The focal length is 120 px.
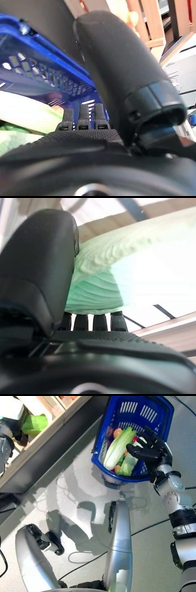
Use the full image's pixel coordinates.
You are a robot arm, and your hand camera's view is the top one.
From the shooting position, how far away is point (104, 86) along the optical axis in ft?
0.211

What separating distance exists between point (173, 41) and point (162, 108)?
2.459 ft

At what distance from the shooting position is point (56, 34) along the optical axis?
1.419 feet

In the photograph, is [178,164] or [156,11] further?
[156,11]

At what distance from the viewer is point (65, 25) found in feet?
1.290

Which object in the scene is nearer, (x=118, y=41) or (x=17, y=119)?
(x=118, y=41)

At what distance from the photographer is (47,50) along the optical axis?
0.284 metres

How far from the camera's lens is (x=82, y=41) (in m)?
0.079

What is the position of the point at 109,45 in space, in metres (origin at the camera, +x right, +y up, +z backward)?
(0.006, 0.028, -0.064)

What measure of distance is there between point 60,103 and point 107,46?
480 millimetres

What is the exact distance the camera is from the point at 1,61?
26.0 centimetres

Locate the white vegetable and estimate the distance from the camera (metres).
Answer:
(16, 109), 0.350 metres

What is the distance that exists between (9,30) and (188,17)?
0.691 metres

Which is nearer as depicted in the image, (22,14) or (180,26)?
(22,14)

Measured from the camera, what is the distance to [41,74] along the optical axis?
338 mm

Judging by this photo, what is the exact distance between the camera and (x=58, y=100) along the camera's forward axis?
497 millimetres

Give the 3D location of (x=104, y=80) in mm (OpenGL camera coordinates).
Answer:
(3, 9, -64)

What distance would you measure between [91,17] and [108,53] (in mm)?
35
